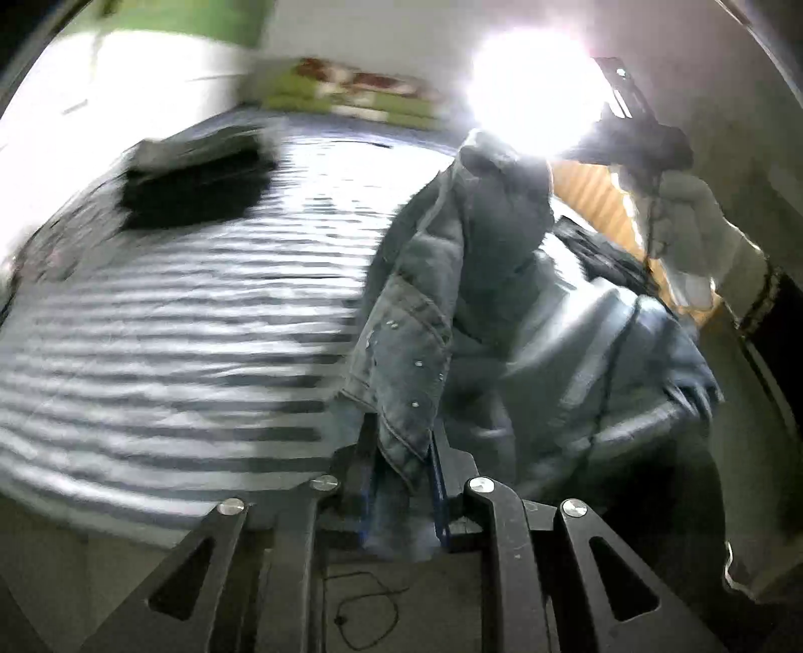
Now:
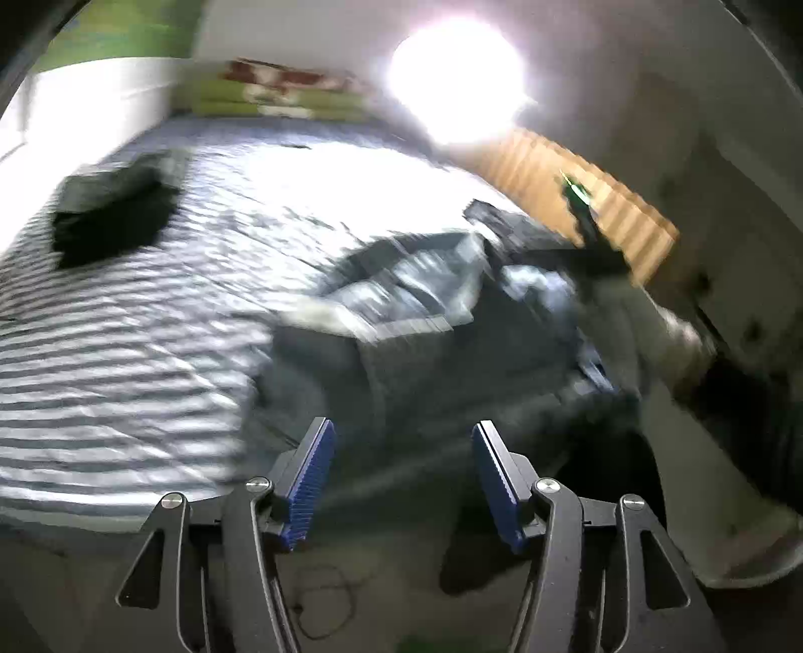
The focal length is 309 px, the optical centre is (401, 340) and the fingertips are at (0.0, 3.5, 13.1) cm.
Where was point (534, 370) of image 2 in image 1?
[636, 390]
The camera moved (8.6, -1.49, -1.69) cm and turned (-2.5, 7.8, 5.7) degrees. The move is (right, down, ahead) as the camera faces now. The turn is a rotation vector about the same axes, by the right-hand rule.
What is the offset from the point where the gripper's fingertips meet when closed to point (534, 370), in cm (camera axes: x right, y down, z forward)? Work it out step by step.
Same point in image 1: (636, 390)
Lens distortion: too large to triangulate
Depth ≈ 34.6 cm
Right of the camera ≈ 16.0 cm
Down from the camera ≈ 3.6 cm
Offset = (right, down, depth) - fingertips = (16.0, 3.6, 34.6) - (0.0, 3.5, 13.1) = (16.0, 0.1, 21.5) cm
Would the fingertips close on that exact spot? no
